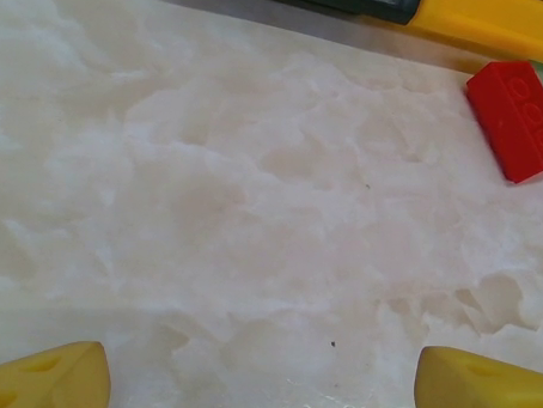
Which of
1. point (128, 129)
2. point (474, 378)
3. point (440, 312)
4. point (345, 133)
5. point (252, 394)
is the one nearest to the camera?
point (474, 378)

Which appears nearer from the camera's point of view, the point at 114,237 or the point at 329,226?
the point at 114,237

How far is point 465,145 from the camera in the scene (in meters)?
0.253

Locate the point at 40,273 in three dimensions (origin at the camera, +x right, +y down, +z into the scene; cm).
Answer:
(-7.6, 2.3, 15.3)

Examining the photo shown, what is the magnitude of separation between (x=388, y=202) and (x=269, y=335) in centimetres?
8.6

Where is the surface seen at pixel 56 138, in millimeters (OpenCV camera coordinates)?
(-80, -25, 173)

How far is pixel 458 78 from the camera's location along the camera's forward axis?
0.274 m

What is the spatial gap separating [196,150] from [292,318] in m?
0.077

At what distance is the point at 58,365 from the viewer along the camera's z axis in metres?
0.079

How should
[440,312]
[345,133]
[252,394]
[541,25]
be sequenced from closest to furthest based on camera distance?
[252,394], [440,312], [345,133], [541,25]

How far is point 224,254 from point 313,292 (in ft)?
0.128

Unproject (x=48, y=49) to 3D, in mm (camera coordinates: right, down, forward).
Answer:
(-90, -62, 185)

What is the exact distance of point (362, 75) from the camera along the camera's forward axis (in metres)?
0.245

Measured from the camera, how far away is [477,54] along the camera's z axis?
29.0 centimetres

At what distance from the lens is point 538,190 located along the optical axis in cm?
26.1

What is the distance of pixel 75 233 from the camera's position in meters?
0.162

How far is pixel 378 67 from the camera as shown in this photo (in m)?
0.252

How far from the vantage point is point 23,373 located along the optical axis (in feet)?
0.248

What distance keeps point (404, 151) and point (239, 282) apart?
0.112 m

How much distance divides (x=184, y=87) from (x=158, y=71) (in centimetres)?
1.3

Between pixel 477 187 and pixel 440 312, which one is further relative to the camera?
pixel 477 187

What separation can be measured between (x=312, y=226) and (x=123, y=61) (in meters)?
0.106

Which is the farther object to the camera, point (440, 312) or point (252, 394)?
point (440, 312)
